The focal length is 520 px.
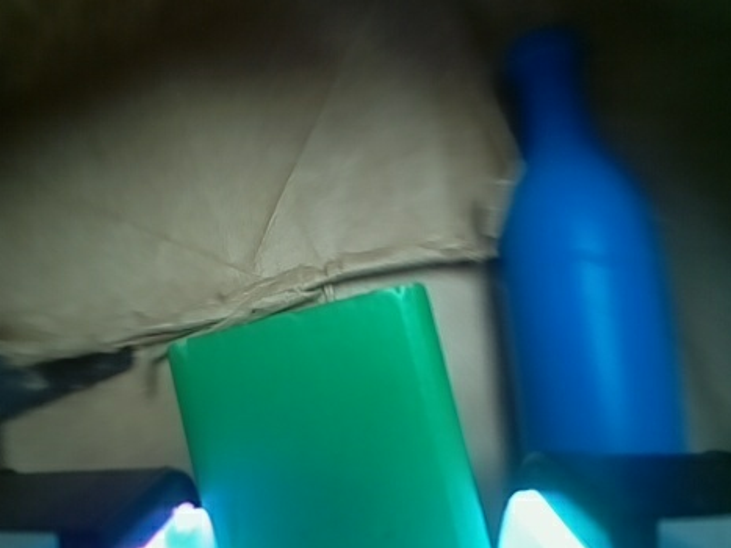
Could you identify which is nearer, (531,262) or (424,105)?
(531,262)

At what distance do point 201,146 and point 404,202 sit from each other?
2.24 inches

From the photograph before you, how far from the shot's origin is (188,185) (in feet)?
0.453

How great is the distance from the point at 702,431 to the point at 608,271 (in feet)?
0.152

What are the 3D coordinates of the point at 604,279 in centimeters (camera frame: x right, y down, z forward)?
(5.1, 0.1, 11.0)

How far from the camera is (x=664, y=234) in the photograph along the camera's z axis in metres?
0.119

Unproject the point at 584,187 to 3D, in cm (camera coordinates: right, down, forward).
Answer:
(4.7, -1.9, 11.3)

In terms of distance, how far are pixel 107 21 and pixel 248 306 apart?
9.1cm

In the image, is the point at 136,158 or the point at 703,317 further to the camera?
the point at 136,158

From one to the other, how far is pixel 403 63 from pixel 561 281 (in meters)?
0.072

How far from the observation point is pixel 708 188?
11.4cm

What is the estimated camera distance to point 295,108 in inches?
5.56

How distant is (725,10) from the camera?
0.315 feet

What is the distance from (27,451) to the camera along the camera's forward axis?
128 millimetres

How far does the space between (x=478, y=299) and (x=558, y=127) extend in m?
0.043

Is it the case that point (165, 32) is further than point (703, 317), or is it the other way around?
point (165, 32)

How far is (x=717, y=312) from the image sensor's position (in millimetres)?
117

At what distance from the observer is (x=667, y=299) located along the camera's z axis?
112 mm

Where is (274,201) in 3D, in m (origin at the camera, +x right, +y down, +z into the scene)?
(-0.024, -0.019, 0.137)

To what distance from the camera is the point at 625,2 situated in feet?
0.363

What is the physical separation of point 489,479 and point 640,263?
0.196ft
